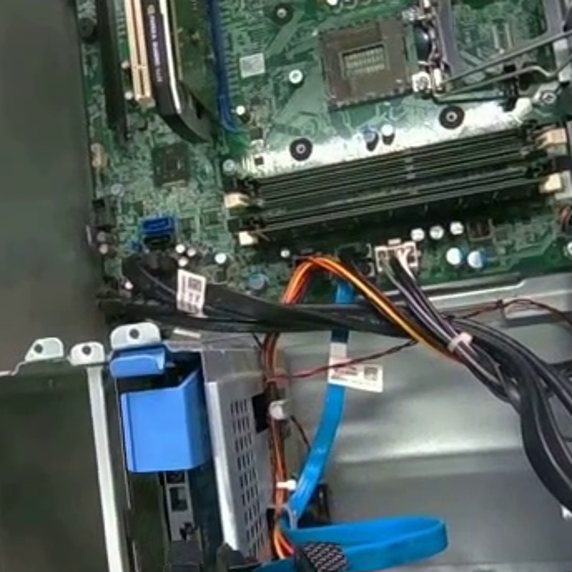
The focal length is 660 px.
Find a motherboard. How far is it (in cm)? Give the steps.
Location: (316, 82)
Edge pixels: (87, 106), (567, 92)
Apparent size = sqrt((567 - 87)^2 + (106 - 92)^2) = 480 px
Physical size ≈ 25.2 cm
Distance from the camera = focal length * physical size / apparent size = 660 * 25.2 / 480 = 34.6 cm
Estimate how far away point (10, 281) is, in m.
0.263
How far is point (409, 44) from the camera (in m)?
0.330
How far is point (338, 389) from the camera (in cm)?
28.5
